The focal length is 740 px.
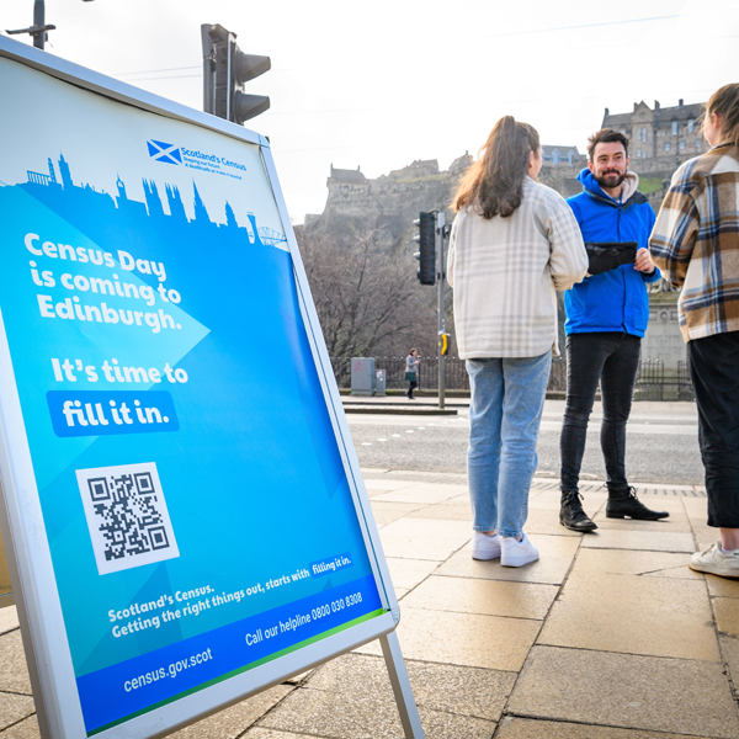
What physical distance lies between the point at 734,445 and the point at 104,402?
2.71m

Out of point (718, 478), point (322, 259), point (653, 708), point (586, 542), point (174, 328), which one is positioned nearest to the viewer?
point (174, 328)

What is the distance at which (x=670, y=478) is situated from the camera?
24.5 ft

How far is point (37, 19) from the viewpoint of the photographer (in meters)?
11.1

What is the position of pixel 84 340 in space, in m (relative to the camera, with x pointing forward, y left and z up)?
(1.37, 0.53, 0.05)

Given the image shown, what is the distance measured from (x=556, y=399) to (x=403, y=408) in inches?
306

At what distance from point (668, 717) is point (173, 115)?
1.88 metres

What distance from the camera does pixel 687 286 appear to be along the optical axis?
10.7 feet

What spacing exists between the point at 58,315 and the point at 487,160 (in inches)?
98.8

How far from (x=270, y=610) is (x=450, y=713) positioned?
0.69 m

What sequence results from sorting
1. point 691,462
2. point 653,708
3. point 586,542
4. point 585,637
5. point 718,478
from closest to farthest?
1. point 653,708
2. point 585,637
3. point 718,478
4. point 586,542
5. point 691,462

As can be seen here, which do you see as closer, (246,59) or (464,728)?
(464,728)

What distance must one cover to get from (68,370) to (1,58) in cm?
62

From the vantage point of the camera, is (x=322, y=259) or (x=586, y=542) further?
(x=322, y=259)

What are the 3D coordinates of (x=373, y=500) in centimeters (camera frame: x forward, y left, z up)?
(554, -3, -99)

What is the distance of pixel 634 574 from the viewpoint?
3.17 m

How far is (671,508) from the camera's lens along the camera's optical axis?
16.5ft

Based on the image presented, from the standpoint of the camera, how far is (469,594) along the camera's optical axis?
292 centimetres

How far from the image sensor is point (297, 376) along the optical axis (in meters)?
1.76

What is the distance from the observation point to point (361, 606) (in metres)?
1.66

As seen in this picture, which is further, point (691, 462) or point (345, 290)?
point (345, 290)

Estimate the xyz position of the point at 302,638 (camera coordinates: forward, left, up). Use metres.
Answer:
(1.51, 0.14, -0.55)

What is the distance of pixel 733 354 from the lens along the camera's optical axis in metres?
3.10
